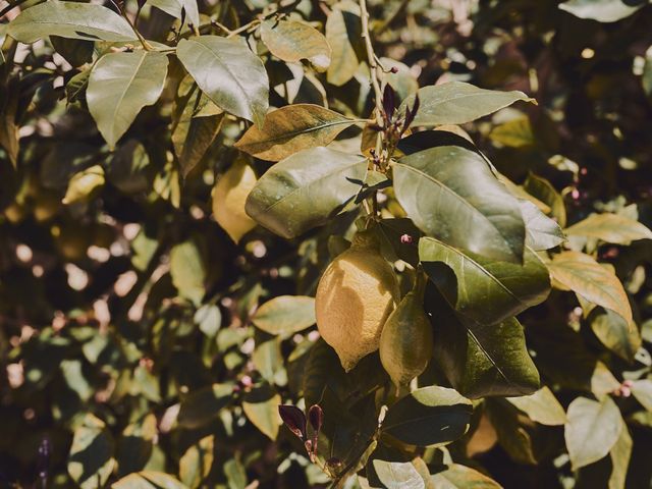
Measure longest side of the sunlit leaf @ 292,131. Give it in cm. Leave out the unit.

8.3

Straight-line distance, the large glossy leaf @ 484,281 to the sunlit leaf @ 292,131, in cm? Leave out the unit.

18.3

